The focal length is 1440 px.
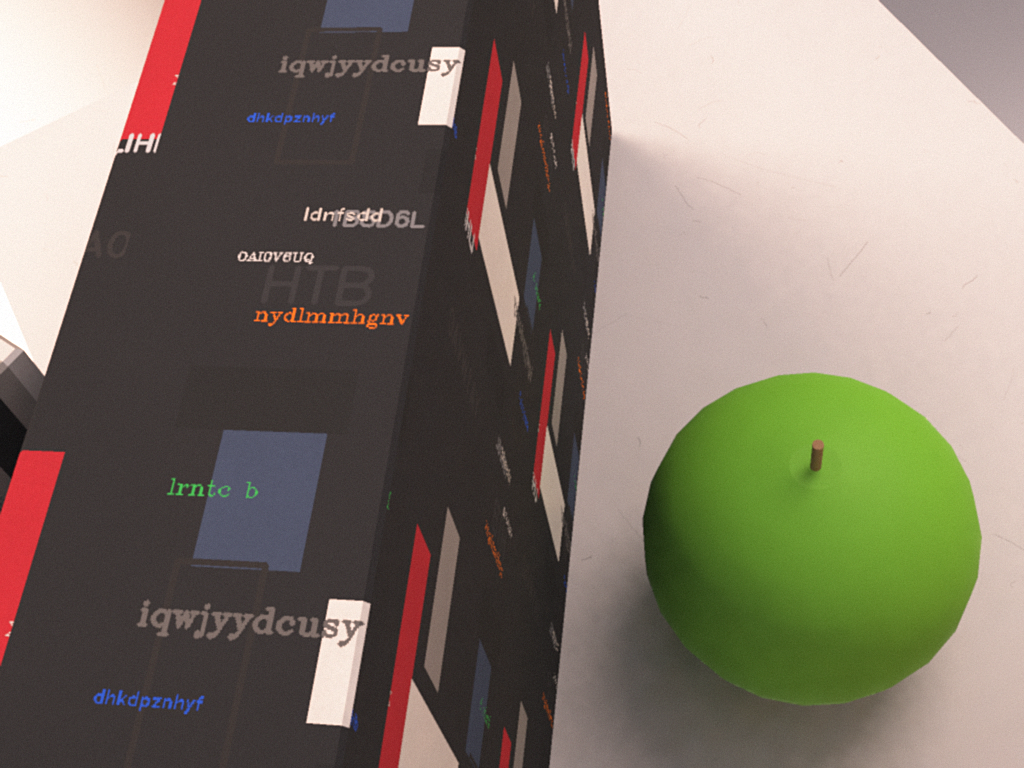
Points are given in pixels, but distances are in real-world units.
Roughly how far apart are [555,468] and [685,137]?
154mm

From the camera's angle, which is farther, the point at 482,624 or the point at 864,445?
the point at 864,445

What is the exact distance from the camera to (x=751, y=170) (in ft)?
1.501

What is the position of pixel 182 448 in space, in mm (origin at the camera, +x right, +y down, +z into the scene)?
(-46, 9, 203)

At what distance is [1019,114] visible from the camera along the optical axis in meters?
0.456

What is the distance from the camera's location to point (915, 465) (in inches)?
12.69

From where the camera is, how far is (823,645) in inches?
12.48

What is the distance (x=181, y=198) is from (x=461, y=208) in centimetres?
4.5

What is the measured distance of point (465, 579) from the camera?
25.0 cm

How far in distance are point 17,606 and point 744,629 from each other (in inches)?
6.95

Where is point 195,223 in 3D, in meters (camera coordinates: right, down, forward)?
(-0.049, -0.025, 0.224)

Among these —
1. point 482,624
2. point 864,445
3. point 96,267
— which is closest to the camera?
point 96,267

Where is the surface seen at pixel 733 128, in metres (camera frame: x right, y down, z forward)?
(0.072, -0.083, 0.467)

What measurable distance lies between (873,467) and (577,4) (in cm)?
14.5

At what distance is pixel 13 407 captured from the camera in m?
0.226

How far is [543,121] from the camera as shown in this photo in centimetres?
32.3

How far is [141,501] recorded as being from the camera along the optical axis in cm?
19.9

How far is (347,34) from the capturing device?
9.47 inches

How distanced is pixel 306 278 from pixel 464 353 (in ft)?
0.124

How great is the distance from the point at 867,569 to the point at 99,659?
18.1 cm

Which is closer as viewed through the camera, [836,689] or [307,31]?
[307,31]

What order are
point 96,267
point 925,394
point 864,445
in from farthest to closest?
point 925,394 > point 864,445 > point 96,267
